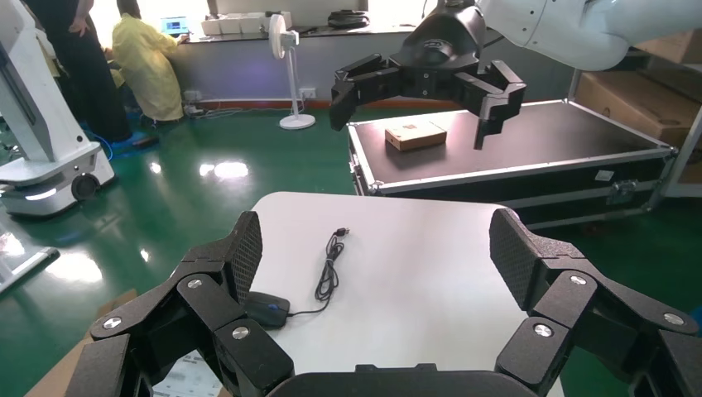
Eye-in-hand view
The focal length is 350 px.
Next: point (107,375) or point (351,337), which is closer to the camera?
[A] point (351,337) [B] point (107,375)
Answer:
[B]
Of point (559,167) and point (295,222), which lies nearer to the camera?
[A] point (295,222) [B] point (559,167)
Answer:
[A]
Is point (587,165) further away from the camera than point (76,144)?
[A] No [B] Yes
Answer:
[A]
what is distance of point (471,222) to the camera
[A] 93 cm [B] 57 cm [C] 35 cm [D] 21 cm
Answer:
[B]
